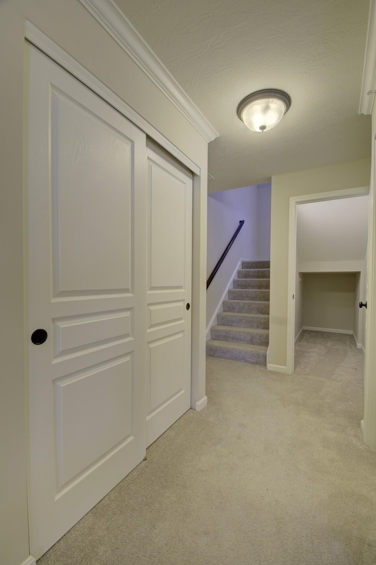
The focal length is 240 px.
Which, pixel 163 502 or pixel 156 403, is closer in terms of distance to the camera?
pixel 163 502

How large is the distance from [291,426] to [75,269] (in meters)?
1.91

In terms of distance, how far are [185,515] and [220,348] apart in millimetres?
2265

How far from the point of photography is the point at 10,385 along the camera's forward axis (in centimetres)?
83

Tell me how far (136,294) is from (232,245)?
11.3 feet

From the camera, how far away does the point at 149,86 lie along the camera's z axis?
1.47 meters

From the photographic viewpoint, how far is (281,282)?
2.95m

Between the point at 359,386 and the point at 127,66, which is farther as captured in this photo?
the point at 359,386

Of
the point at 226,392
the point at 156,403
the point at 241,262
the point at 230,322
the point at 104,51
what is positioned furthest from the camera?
the point at 241,262

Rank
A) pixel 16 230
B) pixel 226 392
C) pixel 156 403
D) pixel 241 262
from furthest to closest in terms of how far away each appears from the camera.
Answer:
pixel 241 262, pixel 226 392, pixel 156 403, pixel 16 230

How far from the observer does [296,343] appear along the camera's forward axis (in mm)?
4219

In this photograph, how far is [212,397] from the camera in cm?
230

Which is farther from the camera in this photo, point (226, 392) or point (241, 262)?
point (241, 262)

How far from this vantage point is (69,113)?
3.40 ft

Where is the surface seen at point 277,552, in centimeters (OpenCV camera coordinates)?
(36, 110, 100)

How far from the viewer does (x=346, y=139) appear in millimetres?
2164

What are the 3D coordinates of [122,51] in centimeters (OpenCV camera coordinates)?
(-34, -121, 128)

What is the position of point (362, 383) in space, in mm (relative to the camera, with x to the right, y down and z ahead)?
(1854, 1075, 2594)

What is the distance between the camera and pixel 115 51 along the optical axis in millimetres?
1241

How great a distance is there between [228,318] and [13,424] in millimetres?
3228

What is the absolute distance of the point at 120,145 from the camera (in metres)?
1.30

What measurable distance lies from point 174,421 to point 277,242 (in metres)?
2.25

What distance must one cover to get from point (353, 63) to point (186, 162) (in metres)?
1.13
